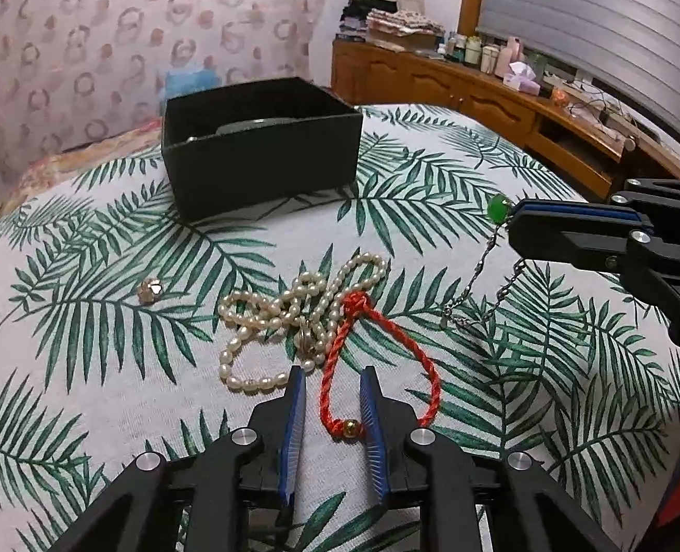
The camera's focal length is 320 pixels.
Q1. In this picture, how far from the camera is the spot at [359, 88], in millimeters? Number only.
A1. 1793

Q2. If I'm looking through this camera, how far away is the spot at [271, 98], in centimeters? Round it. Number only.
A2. 27

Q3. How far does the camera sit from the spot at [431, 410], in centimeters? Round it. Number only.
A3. 12

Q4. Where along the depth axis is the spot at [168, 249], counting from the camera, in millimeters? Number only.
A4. 176

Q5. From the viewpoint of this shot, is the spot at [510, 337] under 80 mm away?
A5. No

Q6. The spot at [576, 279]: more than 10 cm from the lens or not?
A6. Yes

